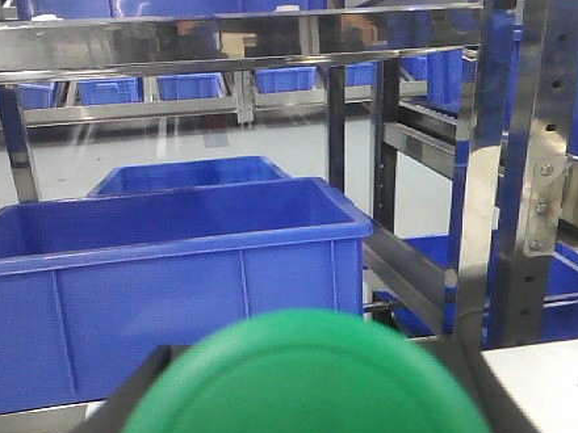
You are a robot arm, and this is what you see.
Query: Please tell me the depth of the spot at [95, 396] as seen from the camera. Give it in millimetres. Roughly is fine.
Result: 713 mm
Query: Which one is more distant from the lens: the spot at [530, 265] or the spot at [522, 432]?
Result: the spot at [530, 265]
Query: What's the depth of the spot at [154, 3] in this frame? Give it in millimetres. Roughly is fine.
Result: 974 mm
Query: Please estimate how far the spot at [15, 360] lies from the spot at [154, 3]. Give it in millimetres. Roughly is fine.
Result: 549 mm
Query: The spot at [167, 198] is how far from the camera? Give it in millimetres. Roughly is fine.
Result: 997 mm
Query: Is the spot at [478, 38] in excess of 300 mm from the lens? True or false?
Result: true
